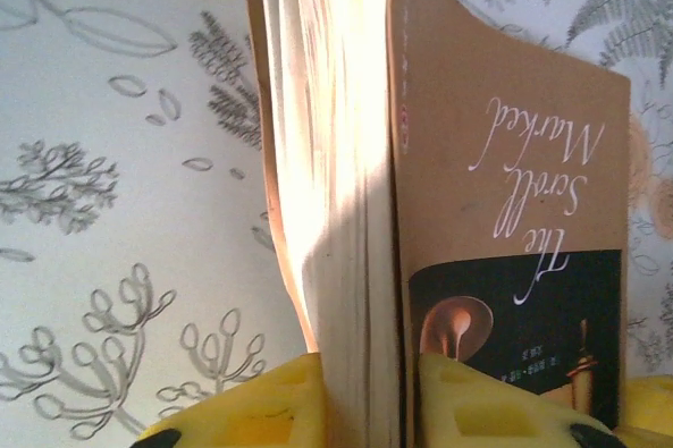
Lateral offset direction of the brown-and-black paperback book seen at [512, 228] relative to the TCP: left or right? right
How far in the gripper's pointing direction does the brown-and-black paperback book seen at [512, 228] lie beyond the fingertips? 42 mm
Up or down from the gripper's aim in the wrist cam: how far to the brown-and-black paperback book seen at [512, 228]? up by 14 mm
